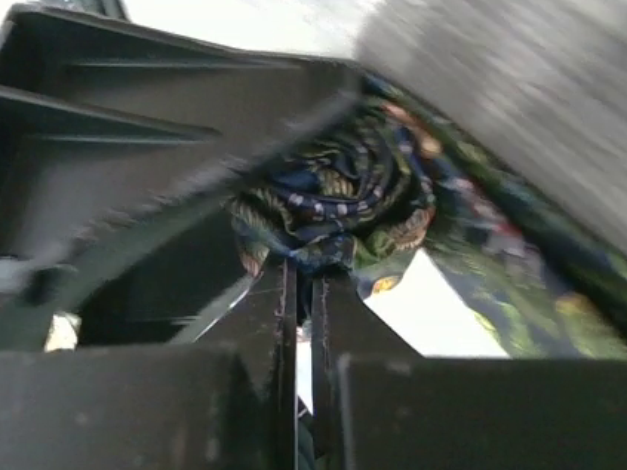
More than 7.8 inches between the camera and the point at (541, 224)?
nope
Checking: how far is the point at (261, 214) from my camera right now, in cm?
13.8 centimetres
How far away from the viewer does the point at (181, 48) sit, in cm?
13.6 centimetres
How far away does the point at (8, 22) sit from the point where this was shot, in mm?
130 millimetres
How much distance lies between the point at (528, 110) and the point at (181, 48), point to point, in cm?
8.1 centimetres
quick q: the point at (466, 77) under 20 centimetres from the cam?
yep
